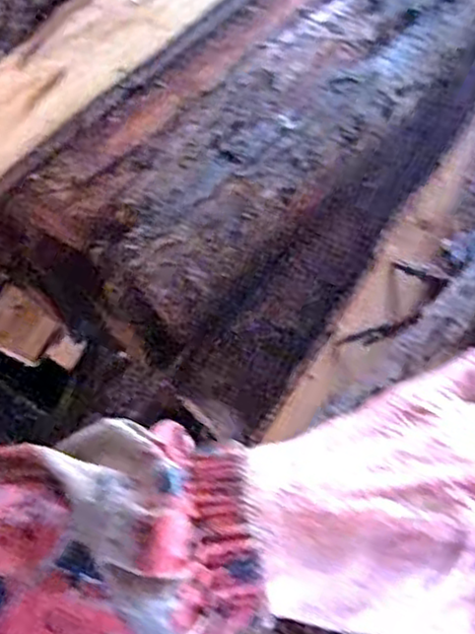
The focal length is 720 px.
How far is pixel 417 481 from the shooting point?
25.6 centimetres

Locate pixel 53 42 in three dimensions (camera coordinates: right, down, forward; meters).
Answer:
(-0.122, -0.181, 0.480)

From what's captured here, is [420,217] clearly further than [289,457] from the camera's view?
Yes

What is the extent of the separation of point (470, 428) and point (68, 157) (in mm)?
314

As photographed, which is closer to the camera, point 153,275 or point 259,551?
point 259,551

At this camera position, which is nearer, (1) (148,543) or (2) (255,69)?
(1) (148,543)

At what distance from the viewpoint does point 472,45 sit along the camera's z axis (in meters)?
0.558

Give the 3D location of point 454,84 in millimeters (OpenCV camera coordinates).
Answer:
(151, -163, 539)

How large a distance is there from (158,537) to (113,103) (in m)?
0.360

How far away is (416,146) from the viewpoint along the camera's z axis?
0.517 m

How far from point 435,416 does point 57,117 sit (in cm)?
32.8

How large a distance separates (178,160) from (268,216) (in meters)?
0.067

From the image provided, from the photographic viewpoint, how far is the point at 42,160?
1.539 ft

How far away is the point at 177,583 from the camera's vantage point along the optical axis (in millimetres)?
227

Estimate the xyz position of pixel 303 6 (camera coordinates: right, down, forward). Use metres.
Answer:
(0.047, -0.229, 0.558)

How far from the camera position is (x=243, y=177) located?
0.457m

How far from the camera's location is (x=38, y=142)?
47.4cm

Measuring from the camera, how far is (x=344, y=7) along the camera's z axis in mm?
552

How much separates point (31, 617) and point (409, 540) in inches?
5.21

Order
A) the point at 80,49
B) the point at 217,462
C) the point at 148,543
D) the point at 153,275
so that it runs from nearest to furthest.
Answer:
1. the point at 148,543
2. the point at 217,462
3. the point at 153,275
4. the point at 80,49

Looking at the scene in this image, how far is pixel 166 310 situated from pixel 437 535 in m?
0.218

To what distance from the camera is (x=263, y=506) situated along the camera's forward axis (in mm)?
248

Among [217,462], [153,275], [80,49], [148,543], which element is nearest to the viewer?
[148,543]
